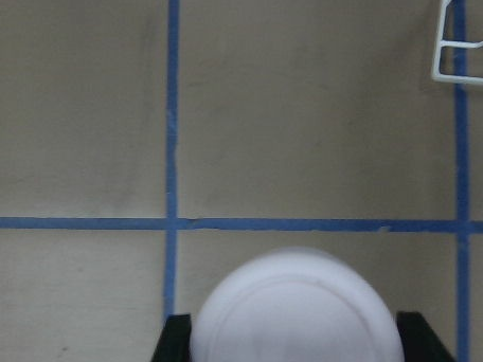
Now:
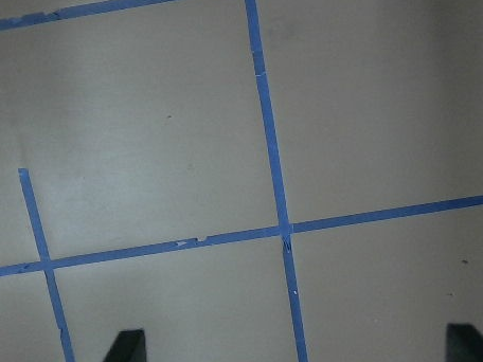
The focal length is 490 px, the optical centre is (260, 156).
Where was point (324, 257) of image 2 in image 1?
out of view
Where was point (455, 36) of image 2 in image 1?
hidden
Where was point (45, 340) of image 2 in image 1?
out of view
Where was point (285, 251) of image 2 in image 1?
out of view
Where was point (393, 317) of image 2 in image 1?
out of view
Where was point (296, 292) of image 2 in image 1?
out of view
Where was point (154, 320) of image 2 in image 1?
out of view
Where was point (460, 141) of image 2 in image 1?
out of view
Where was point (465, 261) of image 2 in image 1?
out of view
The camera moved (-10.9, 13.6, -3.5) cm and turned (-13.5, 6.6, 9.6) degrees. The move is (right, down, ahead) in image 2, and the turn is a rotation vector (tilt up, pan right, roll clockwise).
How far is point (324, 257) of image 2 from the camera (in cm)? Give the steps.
In image 1: out of view, so can't triangulate
Depth by eye ≈ 49.7 cm
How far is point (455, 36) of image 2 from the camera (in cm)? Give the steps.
In image 1: hidden, so can't triangulate
Depth by eye ≈ 45.4 cm
